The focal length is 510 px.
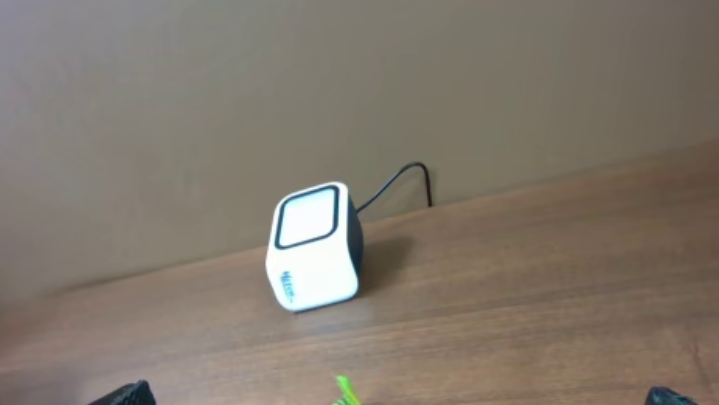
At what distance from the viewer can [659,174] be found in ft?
1.64

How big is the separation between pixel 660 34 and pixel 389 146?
0.31 meters

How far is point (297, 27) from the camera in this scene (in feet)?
1.90

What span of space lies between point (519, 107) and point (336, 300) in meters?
0.29

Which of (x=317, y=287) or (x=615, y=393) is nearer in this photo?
(x=615, y=393)

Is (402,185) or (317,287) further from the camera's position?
(402,185)

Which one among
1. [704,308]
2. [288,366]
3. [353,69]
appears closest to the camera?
[704,308]

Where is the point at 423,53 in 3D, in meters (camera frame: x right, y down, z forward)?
(0.071, -0.163, 0.555)

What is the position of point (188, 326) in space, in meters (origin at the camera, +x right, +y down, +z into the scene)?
(-0.193, 0.142, 0.581)

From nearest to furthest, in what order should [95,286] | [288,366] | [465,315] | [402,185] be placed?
[465,315] → [288,366] → [402,185] → [95,286]

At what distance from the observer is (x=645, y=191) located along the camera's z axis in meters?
0.48

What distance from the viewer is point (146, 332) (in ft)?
1.98

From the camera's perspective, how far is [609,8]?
49.2 cm

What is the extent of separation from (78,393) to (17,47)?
441mm

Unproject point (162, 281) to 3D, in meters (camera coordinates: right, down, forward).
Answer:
(-0.282, 0.115, 0.741)

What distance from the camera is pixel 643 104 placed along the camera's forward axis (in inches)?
20.62

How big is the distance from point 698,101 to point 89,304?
2.750 feet

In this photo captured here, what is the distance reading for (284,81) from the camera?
609mm

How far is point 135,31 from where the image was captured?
2.059ft

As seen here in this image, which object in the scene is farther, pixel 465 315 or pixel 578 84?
pixel 578 84

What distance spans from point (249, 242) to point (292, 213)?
0.672ft

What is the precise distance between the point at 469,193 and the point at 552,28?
0.21 meters

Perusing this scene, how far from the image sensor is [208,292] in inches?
25.38
